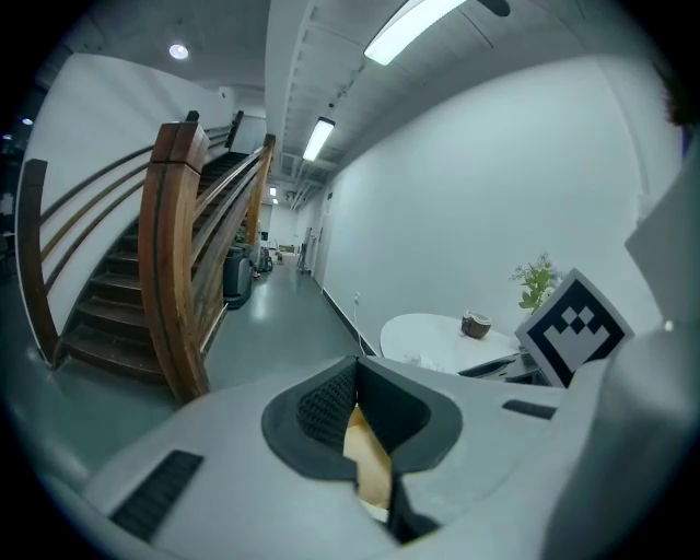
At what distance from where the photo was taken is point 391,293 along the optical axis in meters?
1.262

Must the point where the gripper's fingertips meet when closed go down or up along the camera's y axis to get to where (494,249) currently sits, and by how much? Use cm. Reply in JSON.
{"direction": "up", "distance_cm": 17.8}

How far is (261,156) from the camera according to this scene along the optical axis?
1807 mm

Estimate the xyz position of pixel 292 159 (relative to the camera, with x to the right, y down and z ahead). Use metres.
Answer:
(-1.206, -2.381, 2.801)

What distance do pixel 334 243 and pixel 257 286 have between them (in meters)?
1.435

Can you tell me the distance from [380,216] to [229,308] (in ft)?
6.117

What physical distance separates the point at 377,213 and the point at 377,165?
594 millimetres

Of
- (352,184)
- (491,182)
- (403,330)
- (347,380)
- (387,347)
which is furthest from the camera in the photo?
(352,184)

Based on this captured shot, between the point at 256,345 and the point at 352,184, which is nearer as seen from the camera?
the point at 256,345

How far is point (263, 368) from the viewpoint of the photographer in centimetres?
101.9

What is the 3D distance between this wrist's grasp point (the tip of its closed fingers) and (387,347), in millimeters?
285

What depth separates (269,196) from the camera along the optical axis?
146.53 inches

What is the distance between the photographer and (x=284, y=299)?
89.38 inches

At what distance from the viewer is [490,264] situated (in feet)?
2.059

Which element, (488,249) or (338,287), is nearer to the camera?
(488,249)

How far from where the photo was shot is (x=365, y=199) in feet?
5.753

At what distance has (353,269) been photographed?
1.867 metres

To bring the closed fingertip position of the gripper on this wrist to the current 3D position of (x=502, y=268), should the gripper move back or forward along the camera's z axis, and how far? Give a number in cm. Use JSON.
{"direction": "forward", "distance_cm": 46.6}

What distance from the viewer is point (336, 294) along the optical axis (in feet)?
7.459

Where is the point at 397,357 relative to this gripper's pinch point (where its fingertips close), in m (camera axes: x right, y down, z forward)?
(0.089, 0.119, 0.219)

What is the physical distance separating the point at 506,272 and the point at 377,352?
110.4 centimetres

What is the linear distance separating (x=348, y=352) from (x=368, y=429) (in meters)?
1.138

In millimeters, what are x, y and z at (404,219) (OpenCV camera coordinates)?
(391, -441, 1185)

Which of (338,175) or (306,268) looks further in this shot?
(306,268)

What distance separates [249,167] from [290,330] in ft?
6.374

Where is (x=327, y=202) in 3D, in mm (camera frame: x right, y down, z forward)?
(-502, -1498, 3132)

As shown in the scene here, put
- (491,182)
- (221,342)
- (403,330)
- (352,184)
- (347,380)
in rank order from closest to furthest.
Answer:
(347,380), (403,330), (491,182), (221,342), (352,184)
